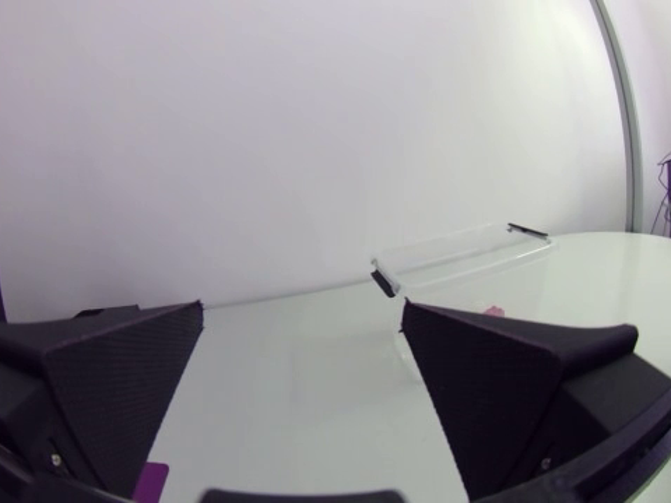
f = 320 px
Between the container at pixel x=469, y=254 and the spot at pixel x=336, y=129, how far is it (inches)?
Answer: Approximately 17.8 inches
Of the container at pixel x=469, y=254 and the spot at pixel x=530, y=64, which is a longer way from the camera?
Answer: The spot at pixel x=530, y=64
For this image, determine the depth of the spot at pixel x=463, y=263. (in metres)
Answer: Approximately 0.563 metres
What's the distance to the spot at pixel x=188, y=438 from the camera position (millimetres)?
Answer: Approximately 379 millimetres
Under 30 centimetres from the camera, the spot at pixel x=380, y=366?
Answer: No
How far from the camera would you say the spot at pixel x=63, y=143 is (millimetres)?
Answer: Approximately 654 millimetres
